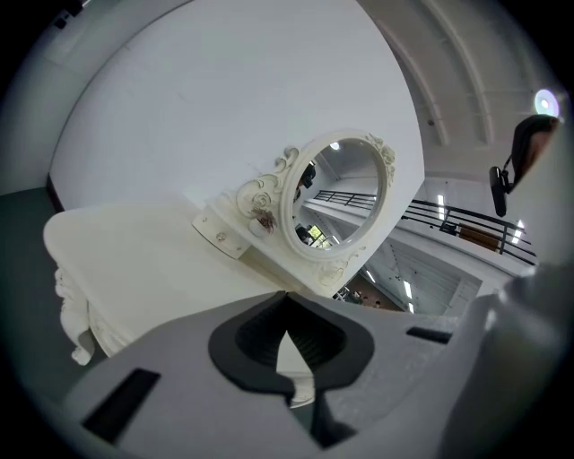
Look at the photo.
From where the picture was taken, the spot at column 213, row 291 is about twenty-three centimetres away.
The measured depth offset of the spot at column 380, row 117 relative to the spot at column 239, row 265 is ten centimetres.
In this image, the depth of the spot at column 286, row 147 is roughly forty-three centimetres.
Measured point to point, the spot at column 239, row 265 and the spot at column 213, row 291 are sixteen centimetres apart.
